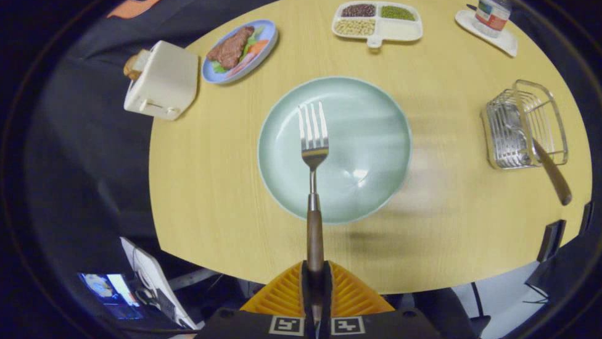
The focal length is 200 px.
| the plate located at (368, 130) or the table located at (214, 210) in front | the plate |
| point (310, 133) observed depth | 0.183 meters |
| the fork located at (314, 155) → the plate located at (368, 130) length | 0.108 meters |
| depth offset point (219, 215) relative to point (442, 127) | 0.130 meters |
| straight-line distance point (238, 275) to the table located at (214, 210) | 0.148 meters |
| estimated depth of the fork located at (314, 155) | 0.173 meters |
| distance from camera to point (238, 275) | 0.311 meters |
